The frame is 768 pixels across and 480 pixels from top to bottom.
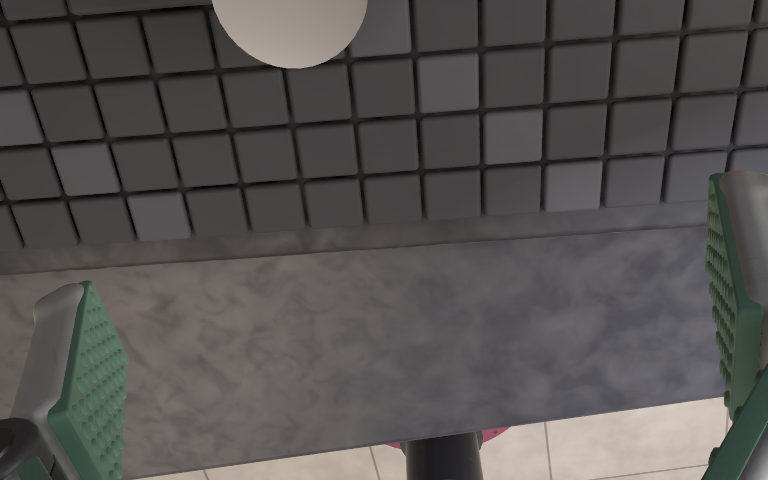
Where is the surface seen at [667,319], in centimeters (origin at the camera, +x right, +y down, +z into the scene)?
(29.5, 8.3, 70.7)

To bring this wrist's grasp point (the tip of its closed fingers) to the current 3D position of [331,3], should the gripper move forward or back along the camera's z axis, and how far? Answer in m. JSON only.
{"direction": "forward", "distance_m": 0.264}

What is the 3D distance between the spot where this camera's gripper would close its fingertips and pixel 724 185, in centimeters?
7.2

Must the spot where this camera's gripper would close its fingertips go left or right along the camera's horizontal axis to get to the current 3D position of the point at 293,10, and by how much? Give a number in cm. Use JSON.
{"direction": "left", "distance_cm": 5.9}

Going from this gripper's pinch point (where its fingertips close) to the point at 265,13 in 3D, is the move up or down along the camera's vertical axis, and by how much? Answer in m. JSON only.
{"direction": "up", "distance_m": 0.149}

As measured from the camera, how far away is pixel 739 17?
531 mm

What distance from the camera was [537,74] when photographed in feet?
1.82

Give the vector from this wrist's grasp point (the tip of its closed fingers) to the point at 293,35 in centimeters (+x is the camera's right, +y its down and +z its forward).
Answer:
(-6.0, -13.8, 27.4)

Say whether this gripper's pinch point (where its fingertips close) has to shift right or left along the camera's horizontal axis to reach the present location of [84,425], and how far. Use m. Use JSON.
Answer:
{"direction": "left", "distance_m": 0.056}

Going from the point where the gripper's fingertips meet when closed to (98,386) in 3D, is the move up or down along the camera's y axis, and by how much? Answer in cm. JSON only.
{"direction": "down", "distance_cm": 2.2}

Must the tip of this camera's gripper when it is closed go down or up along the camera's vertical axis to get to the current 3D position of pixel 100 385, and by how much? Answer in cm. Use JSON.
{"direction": "down", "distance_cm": 2.2}

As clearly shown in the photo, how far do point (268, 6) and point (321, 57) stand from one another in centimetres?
4.5

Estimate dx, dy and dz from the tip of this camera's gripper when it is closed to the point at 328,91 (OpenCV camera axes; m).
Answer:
(-0.049, -0.130, 0.403)

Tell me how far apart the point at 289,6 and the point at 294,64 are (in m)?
0.04

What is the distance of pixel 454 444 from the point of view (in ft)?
4.01

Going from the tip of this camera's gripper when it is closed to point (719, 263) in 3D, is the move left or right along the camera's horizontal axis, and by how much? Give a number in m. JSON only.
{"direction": "right", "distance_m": 0.059}

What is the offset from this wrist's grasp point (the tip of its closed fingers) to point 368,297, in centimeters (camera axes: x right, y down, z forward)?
(-1.9, 5.1, 53.7)

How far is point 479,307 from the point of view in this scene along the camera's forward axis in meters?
0.70

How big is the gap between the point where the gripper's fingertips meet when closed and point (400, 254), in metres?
0.51

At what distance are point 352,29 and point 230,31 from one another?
3.05 inches
